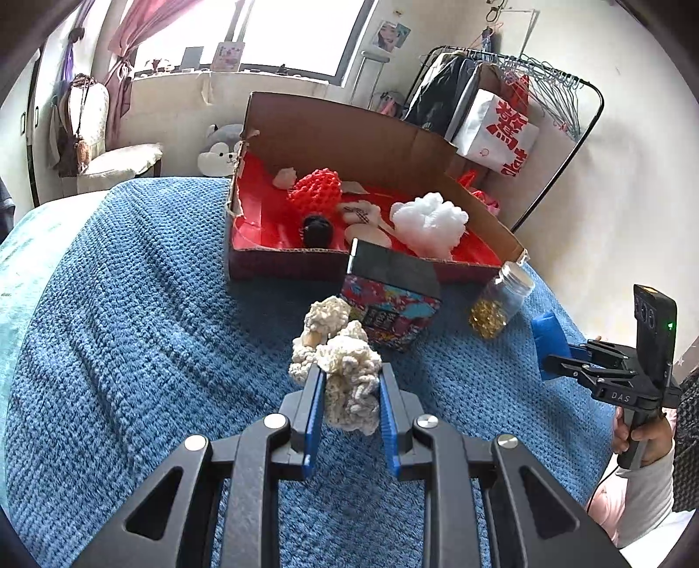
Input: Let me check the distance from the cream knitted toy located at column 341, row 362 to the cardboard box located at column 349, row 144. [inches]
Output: About 16 in, straight-line.
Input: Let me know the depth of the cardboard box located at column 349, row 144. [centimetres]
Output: It's about 39 cm away.
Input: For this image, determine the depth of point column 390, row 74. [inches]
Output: 52 in, roughly.
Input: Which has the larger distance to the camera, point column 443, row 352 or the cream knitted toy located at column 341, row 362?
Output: Point column 443, row 352 is further away.
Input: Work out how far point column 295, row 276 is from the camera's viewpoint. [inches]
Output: That's 9 in.
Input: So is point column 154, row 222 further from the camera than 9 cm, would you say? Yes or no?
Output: Yes
